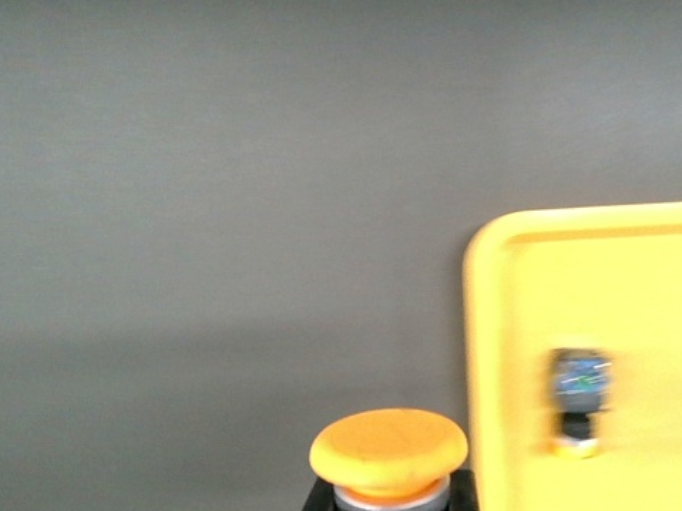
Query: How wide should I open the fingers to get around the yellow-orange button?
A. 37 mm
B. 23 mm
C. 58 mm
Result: A. 37 mm
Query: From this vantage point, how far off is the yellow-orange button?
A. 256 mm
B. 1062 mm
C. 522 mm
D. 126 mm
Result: D. 126 mm
